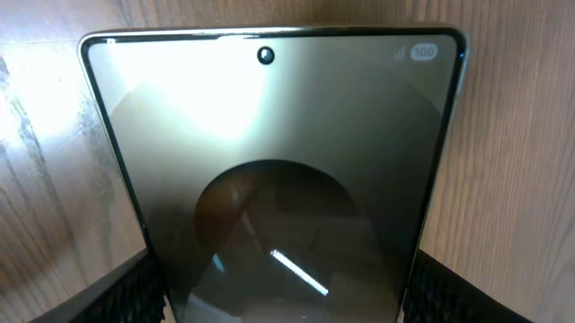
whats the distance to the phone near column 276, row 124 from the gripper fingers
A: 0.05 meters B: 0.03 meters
A
